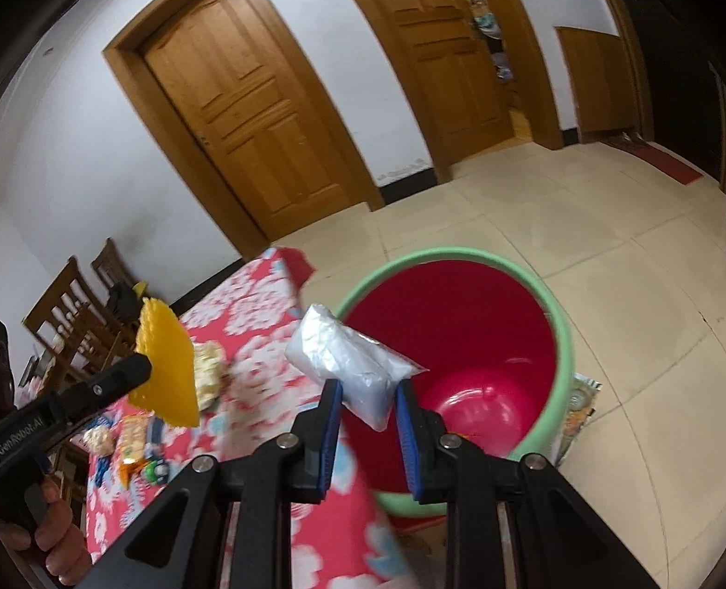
Please give distance of the surface at (171, 361) from the surface at (249, 318). Use a full sentence. Answer: Taking depth into account, the surface at (171, 361) and the surface at (249, 318) are 179 millimeters apart.
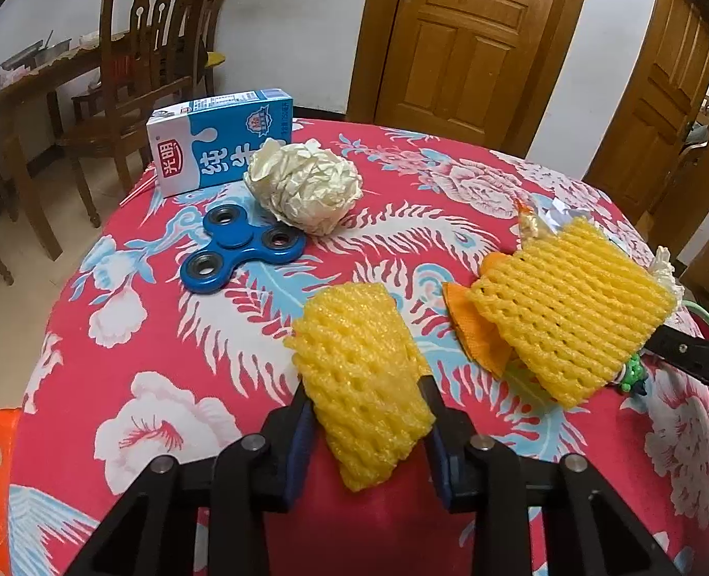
Please give distance of the surface at (171, 325) from the surface at (480, 270). Use a full sentence. Answer: Taking depth into account, the surface at (171, 325) and the surface at (480, 270) are 178 millimeters apart.
